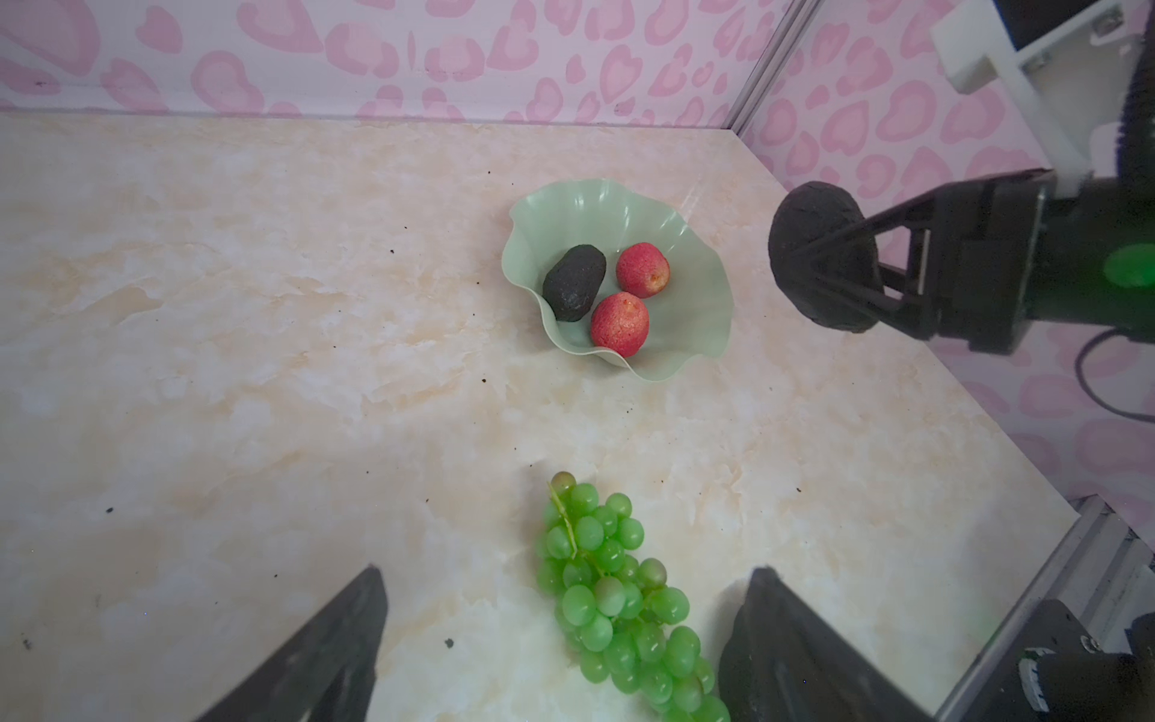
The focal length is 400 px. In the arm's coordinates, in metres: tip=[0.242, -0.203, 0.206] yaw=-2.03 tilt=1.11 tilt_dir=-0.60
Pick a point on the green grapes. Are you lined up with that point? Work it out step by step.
Green grapes: at (616, 592)
Spot straight below the gripper: (470, 642)
Gap right in the image ~ 0.071 m
Gap up in the image ~ 0.019 m
Image right, in the arm's axes = (cos(yaw), sin(yaw)) = (cos(-2.03), sin(-2.03)) = (-0.443, -0.896)
Image up, in the arm's axes = (-sin(yaw), cos(yaw)) = (0.896, -0.443)
Move = gap right * image right + gap up * image up = 0.071 * (-0.443, -0.896) + 0.019 * (0.896, -0.443) = (-0.014, -0.072) m
Target = tip + move = (0.242, -0.203) + (-0.014, -0.072) = (0.228, -0.275) m
Length of the move = sqrt((-0.014)**2 + (-0.072)**2) = 0.073 m
Lined up (within 0.02 m)? 0.073 >= 0.02, so no
